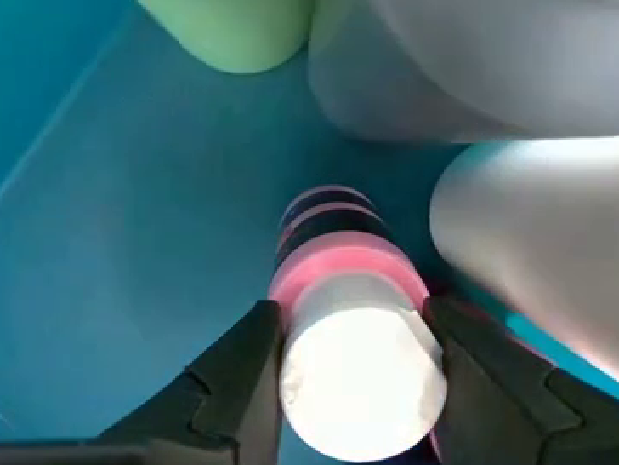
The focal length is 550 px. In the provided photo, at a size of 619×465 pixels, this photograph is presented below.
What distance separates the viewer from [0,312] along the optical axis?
7.17 inches

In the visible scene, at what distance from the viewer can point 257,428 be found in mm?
72

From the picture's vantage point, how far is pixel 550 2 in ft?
0.164

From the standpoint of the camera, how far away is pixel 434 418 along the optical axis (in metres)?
0.080

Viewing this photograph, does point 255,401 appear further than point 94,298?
No

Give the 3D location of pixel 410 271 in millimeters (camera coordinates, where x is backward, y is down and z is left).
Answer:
(-95, 7, -17)

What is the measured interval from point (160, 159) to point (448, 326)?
4.55 inches

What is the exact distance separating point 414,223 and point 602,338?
0.293ft

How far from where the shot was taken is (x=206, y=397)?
67 mm

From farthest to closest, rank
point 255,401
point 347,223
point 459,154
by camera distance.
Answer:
point 459,154, point 347,223, point 255,401

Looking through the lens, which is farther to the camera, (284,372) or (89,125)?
(89,125)

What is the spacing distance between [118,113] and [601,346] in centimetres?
14.6

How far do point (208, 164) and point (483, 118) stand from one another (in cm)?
11.8

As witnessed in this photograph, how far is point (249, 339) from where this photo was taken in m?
0.085

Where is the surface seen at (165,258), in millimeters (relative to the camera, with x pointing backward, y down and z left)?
(-179, 8, 47)

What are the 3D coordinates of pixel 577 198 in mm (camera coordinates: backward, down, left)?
(-97, -6, -47)

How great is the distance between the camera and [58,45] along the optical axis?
15.1 cm

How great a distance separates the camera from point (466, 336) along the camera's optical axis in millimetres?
86

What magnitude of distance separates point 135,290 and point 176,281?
0.045 ft

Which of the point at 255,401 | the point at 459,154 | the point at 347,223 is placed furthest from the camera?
the point at 459,154

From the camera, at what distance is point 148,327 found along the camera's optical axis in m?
0.183

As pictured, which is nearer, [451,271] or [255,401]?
[255,401]

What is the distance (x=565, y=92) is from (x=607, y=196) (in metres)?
0.037
